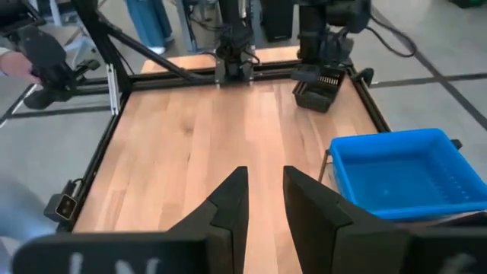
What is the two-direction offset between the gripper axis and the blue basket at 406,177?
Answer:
0.224 metres to the right; 0.125 metres down.
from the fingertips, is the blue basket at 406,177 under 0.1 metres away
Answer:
No.
